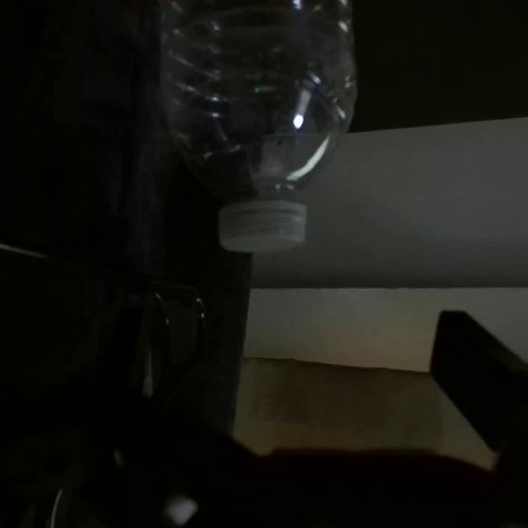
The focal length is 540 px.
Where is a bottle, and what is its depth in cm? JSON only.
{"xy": [261, 95], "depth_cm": 15.6}
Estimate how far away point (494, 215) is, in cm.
74.7
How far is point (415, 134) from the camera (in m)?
0.766
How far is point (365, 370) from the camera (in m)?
0.604
